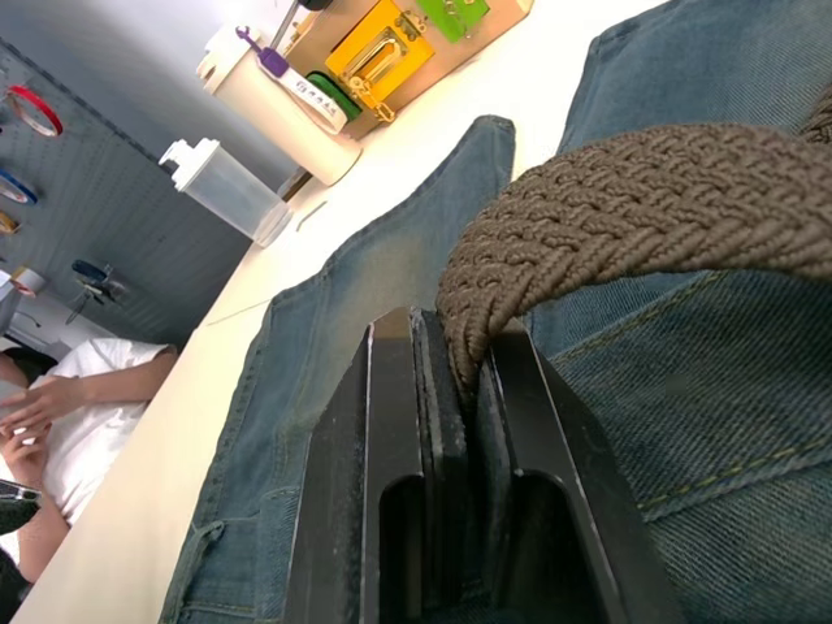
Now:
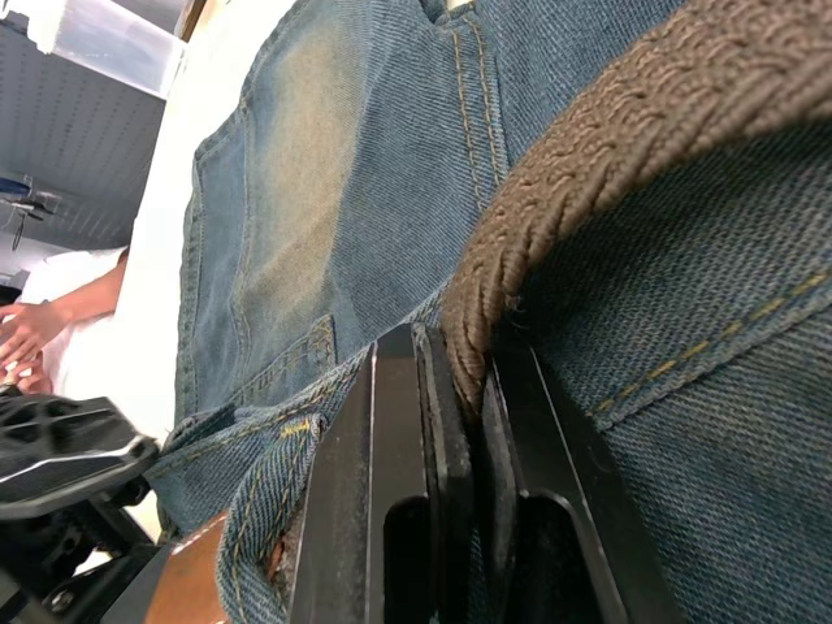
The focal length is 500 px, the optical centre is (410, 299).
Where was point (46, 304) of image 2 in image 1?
[75, 380]
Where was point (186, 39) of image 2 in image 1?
[286, 200]
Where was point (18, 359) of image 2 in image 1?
[28, 426]
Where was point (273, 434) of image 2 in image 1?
hidden
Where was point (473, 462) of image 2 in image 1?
on the gripper
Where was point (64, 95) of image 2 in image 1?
[171, 214]
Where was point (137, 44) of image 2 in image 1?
[249, 198]
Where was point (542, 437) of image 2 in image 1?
on the gripper
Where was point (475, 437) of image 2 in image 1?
on the gripper
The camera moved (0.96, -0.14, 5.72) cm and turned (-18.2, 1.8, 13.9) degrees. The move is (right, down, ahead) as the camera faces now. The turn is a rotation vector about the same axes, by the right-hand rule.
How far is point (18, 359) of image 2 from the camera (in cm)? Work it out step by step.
Same point in image 1: (28, 426)
Lens distortion: too large to triangulate
Depth ≈ 83.3 cm
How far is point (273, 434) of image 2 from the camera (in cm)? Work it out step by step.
Same point in image 1: hidden, so can't triangulate
Depth ≈ 11.6 cm
